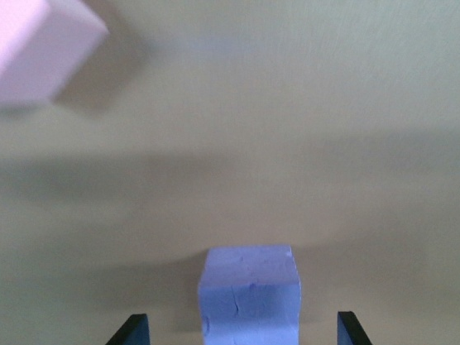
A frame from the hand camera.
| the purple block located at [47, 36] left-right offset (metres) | 0.088 left |
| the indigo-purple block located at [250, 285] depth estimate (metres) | 0.175 |
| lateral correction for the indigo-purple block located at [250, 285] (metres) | 0.002 right |
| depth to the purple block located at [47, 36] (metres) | 0.143 |
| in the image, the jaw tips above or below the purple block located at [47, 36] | below |
